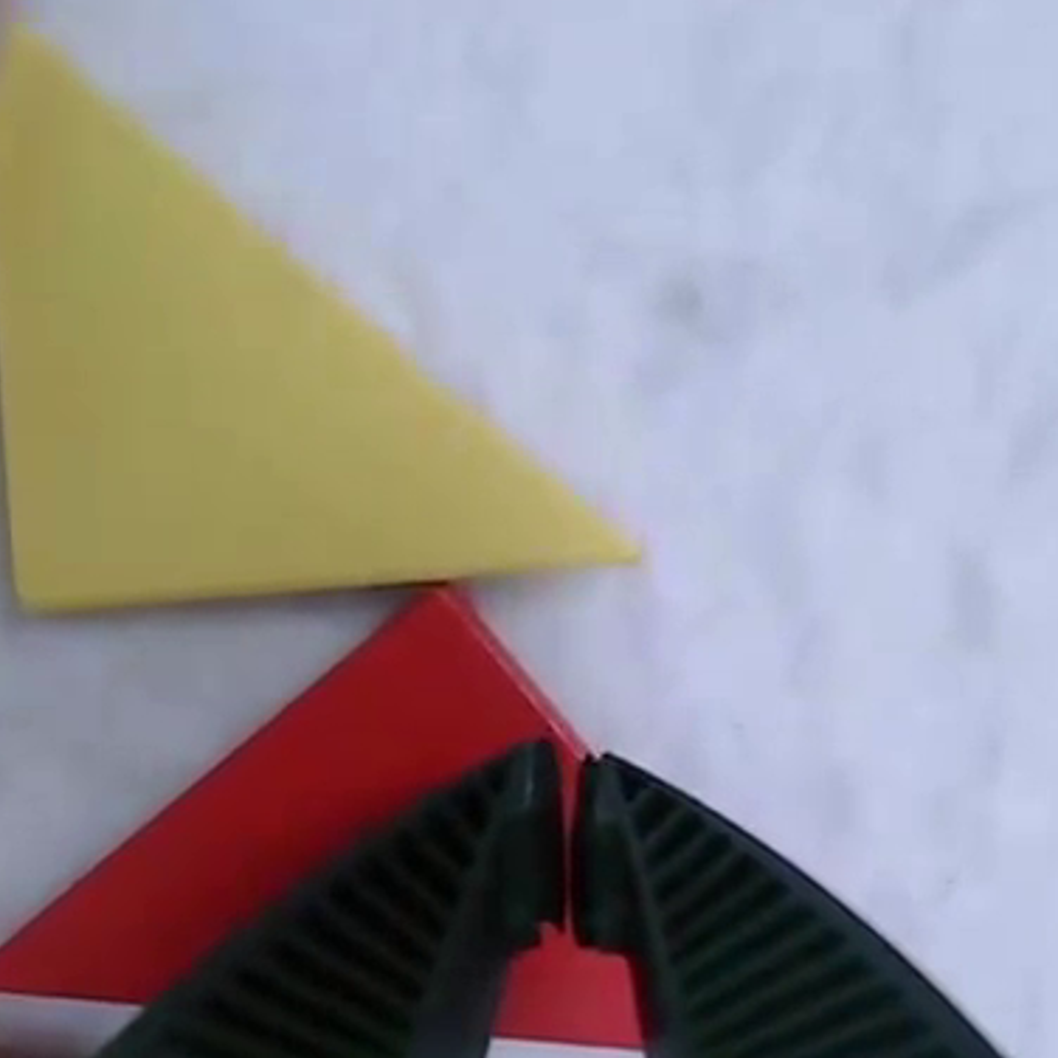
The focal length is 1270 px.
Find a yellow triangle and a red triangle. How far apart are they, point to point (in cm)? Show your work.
Yellow triangle: pixel (218, 437), depth ≈ 14.1 cm
Red triangle: pixel (431, 699), depth ≈ 14.2 cm
Gap across the image ≈ 3.8 cm
Depth gap = 14.2 - 14.1 = 0.1 cm
Total distance = √(gap across the image² + depth gap²) = √(3.8² + 0.1²) = 3.8 cm
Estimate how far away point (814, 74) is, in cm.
14.7
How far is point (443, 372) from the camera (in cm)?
14.7
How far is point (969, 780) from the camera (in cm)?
14.7
